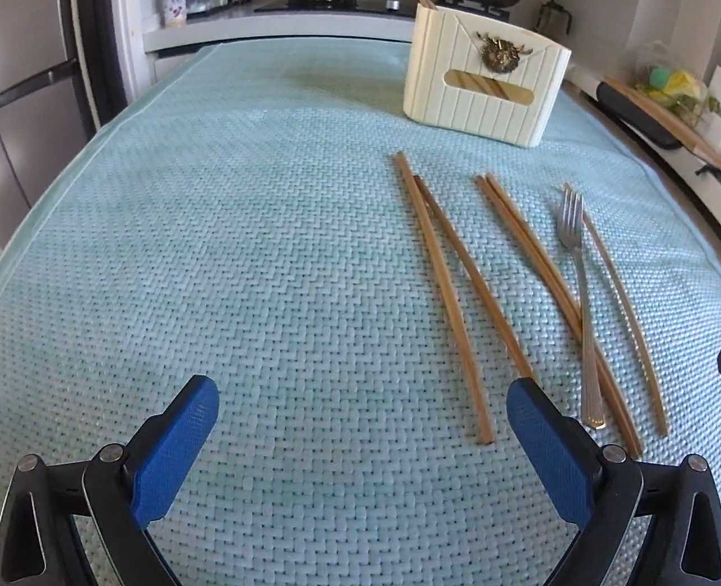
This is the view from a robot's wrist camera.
A string stretched from the surface at (x=527, y=233) to the surface at (x=280, y=96) would measure 307 millimetres.
The scene depth at the surface at (x=527, y=233) is 216 millimetres.
From the viewpoint of this photo, the surface at (x=280, y=96) is 346 millimetres away.
The scene depth at the surface at (x=108, y=136) is 283 millimetres.
Ranking the surface at (x=336, y=561) and the surface at (x=100, y=107) by depth, the farther comes out as the surface at (x=100, y=107).
Seen from the camera, of the surface at (x=388, y=128) and the surface at (x=197, y=336) the further one is the surface at (x=388, y=128).
